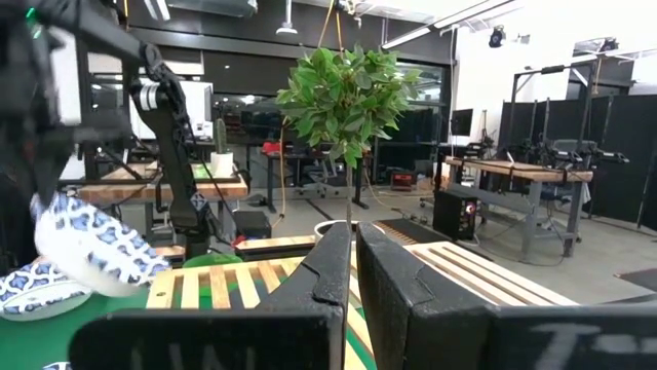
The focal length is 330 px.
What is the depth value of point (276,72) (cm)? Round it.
Around 481 cm.
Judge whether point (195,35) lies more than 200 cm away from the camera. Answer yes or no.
Yes.
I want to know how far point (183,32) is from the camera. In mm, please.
4248 mm.
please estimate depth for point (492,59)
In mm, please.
That's 5176 mm.
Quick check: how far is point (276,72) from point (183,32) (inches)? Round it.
51 in
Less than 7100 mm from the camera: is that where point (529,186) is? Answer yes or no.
Yes.
